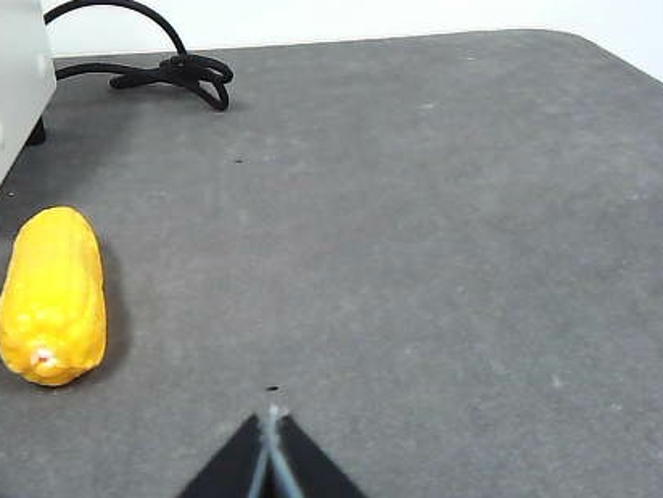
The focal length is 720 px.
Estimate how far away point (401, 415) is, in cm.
30.0
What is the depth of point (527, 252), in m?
0.404
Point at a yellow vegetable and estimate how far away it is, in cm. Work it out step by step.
Location: (49, 329)
Edges: (0, 295), (102, 295)
Size in the image = 102 - 0 = 102 px
Actual size ~ 4.3 cm
Depth = focal length * actual size / size in the image = 720 * 4.3 / 102 = 30.4 cm
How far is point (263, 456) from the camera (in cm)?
11.0
